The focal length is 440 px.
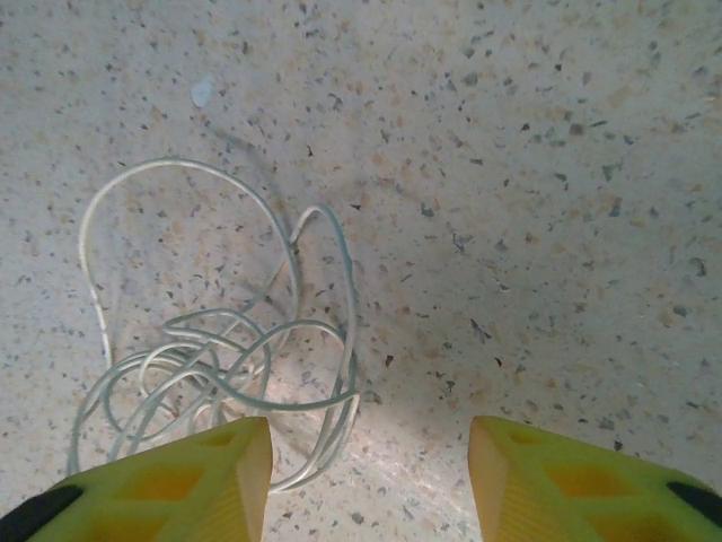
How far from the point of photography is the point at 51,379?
0.16 meters

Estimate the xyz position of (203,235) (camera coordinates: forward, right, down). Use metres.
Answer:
(0.140, -0.050, -0.013)

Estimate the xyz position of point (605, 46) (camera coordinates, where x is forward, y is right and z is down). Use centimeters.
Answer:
(10.3, 5.7, -5.4)

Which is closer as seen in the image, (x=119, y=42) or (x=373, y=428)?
(x=373, y=428)

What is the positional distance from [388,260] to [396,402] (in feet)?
0.13

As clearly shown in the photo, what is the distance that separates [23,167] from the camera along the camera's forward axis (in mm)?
164

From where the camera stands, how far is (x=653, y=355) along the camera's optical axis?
0.10 m

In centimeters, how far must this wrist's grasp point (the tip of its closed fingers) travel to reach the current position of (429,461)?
3.6

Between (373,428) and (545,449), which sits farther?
(373,428)

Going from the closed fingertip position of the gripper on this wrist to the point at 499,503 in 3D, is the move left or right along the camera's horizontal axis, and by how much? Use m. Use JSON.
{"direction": "right", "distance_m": 0.022}

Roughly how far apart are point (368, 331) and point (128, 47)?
0.12 meters

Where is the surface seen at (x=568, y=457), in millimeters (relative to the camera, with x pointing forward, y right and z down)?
(72, 34, 30)

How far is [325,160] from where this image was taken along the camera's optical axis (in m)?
0.13

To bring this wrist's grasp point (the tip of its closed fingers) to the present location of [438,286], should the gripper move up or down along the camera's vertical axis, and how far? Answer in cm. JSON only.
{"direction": "up", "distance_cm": 3.2}

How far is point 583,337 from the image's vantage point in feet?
0.35

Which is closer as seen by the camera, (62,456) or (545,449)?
(545,449)

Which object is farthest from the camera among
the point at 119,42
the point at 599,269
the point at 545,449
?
the point at 119,42

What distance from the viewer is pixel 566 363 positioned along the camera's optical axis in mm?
108

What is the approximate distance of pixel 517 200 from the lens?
0.362 feet

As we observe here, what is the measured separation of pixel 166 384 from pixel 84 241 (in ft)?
0.20

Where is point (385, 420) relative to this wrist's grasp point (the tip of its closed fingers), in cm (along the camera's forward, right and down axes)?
(3.1, 0.5, 0.6)

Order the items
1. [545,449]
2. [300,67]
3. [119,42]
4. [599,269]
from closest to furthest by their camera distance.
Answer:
[545,449], [599,269], [300,67], [119,42]

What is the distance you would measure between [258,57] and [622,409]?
13.7 cm

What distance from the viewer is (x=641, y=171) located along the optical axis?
10.2cm

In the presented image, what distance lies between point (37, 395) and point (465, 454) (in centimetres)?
15.9

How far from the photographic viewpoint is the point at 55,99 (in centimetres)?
15.8

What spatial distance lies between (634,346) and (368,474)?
7.8 centimetres
